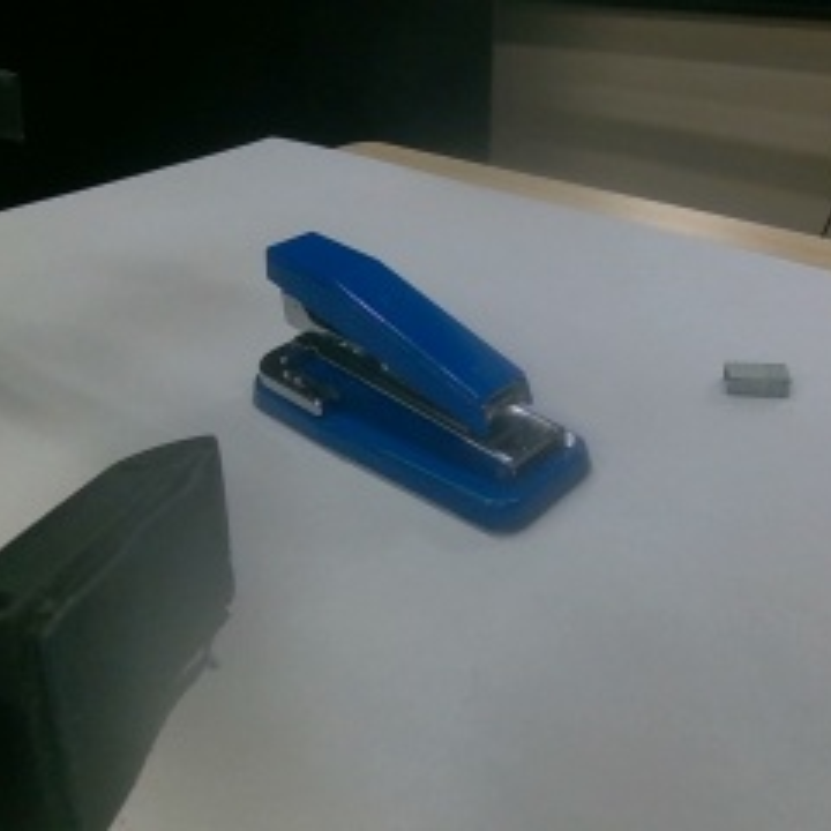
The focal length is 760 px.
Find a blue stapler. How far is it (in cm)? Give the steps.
Pixel: (386, 382)
Edges: (367, 465), (451, 318)
Size in the image = sqrt((451 - 367)^2 + (465 - 318)^2) = 169 px
Real size ≈ 5.7 cm
Depth = focal length * real size / size in the image = 760 * 5.7 / 169 = 25.6 cm
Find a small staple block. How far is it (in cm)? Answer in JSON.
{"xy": [753, 379], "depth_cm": 29.1}
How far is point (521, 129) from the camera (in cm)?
167.7
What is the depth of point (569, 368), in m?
0.314
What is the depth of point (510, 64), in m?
1.619
